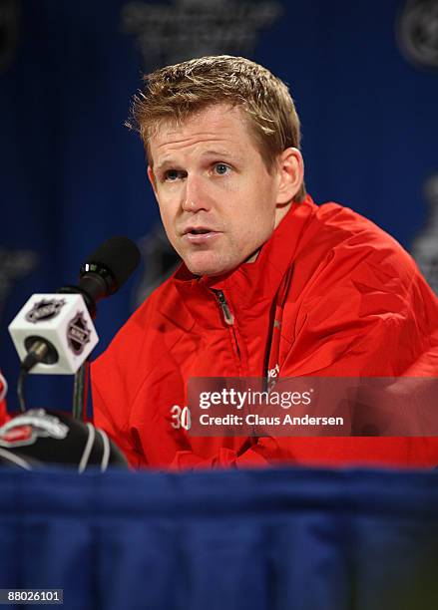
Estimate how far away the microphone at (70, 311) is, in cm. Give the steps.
Edge pixels: (126, 238), (25, 372)
Real size across the line of sight ≈ 19.1 cm
Size in pixels = √((126 − 25)² + (372 − 238)²) = 168 px
Focal length ≈ 4740 px
Depth = focal length × real size ÷ size in pixels = 4740 × 19.1 ÷ 168 = 538.9 cm
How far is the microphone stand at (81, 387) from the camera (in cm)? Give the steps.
Edge pixels: (84, 362), (81, 420)
Real size across the line of sight ≈ 6.7 cm
Size in pixels = √((84 − 81)² + (420 − 362)²) = 58 px
Depth = focal length × real size ÷ size in pixels = 4740 × 6.7 ÷ 58 = 547.6 cm
